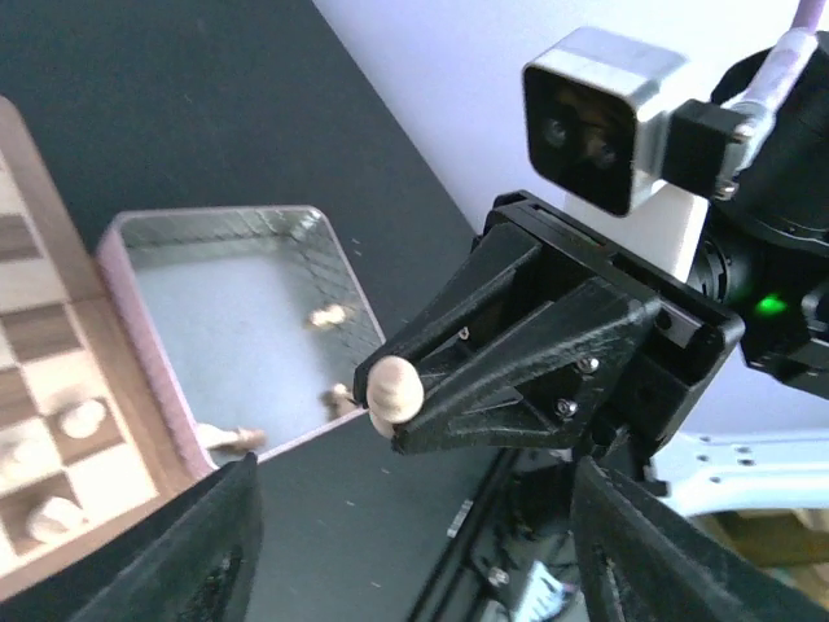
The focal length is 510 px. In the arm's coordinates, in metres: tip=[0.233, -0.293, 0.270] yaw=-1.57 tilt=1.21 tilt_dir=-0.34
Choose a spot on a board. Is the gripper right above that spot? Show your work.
Board: at (68, 357)
Going straight down, the gripper lands at: (81, 608)
Offset right in the picture ≈ -0.055 m
Offset up in the picture ≈ 0.113 m
Picture right, in the arm's axes = (cos(yaw), sin(yaw)) = (cos(-1.57), sin(-1.57)) = (0.001, -1.000)
Picture up, in the arm's axes = (-sin(yaw), cos(yaw)) = (1.000, 0.001)
Move = offset right · picture right + offset up · picture up = -0.055 · (0.001, -1.000) + 0.113 · (1.000, 0.001) = (0.113, 0.055) m
Target = tip + move = (0.233, -0.293) + (0.113, 0.055) = (0.346, -0.238) m
Length of the move = √(0.113² + 0.055²) = 0.126 m
Lined up (within 0.02 m)? 0.126 ≥ 0.02, so no
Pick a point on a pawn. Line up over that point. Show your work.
Pawn: at (395, 395)
Going straight down, the gripper lands at: (81, 608)
Offset right in the picture ≈ 0.010 m
Offset up in the picture ≈ 0.032 m
Picture right, in the arm's axes = (cos(yaw), sin(yaw)) = (cos(-1.57), sin(-1.57)) = (0.001, -1.000)
Picture up, in the arm's axes = (-sin(yaw), cos(yaw)) = (1.000, 0.001)
Move = offset right · picture right + offset up · picture up = 0.010 · (0.001, -1.000) + 0.032 · (1.000, 0.001) = (0.032, -0.010) m
Target = tip + move = (0.233, -0.293) + (0.032, -0.010) = (0.265, -0.303) m
Length of the move = √(0.032² + (-0.010)²) = 0.034 m
Already lined up (within 0.02 m)? 0.034 ≥ 0.02, so no
